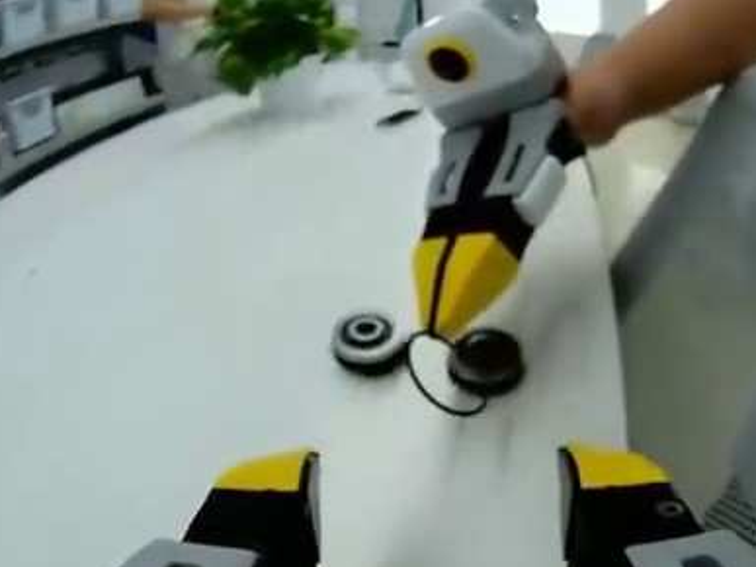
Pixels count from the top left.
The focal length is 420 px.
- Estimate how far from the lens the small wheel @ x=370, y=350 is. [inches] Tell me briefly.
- Roughly 8.8 in.
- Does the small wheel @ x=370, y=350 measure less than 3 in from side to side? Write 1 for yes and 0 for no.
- 1
